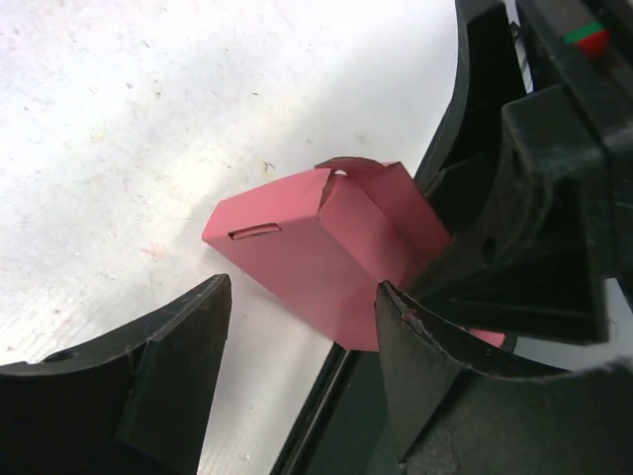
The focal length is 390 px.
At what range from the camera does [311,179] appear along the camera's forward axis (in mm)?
157

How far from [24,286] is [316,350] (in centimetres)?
16.2

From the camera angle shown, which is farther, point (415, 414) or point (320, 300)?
point (320, 300)

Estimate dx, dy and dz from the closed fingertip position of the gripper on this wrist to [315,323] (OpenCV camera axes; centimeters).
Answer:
(0.5, 3.1, 8.3)

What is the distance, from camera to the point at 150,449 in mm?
81

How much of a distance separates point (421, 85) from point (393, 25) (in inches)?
2.97

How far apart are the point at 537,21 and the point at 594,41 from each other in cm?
1.6

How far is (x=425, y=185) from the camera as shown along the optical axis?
16.2 centimetres

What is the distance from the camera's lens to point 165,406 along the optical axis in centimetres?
8.8

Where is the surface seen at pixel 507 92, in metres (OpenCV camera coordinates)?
(0.062, -0.048, 0.124)

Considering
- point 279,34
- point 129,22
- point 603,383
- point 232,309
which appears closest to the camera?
point 603,383

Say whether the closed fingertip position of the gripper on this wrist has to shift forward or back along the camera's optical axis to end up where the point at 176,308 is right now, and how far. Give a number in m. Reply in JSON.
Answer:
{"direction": "back", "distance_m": 0.042}

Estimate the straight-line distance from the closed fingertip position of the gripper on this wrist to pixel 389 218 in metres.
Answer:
0.046

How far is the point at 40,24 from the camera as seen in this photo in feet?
0.763

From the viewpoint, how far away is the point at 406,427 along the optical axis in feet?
0.315

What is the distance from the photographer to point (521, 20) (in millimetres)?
102

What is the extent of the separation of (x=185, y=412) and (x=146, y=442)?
2.3cm

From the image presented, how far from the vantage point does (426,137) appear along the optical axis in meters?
0.375

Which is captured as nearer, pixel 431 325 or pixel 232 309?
pixel 431 325

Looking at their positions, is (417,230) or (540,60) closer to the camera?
(540,60)

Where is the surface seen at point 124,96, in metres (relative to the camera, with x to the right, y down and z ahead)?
(-0.120, -0.091, 0.243)

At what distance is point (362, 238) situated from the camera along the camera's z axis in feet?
0.513

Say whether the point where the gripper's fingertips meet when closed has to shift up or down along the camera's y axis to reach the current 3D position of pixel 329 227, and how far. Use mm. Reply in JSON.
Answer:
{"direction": "up", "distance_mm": 23}

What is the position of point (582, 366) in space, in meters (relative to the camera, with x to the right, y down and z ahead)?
(0.260, 0.121, 0.374)

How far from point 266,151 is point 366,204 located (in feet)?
0.478

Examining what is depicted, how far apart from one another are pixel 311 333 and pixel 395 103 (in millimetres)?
237

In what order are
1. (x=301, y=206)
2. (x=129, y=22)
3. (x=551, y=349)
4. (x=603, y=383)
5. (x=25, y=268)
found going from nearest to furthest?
1. (x=603, y=383)
2. (x=301, y=206)
3. (x=25, y=268)
4. (x=129, y=22)
5. (x=551, y=349)
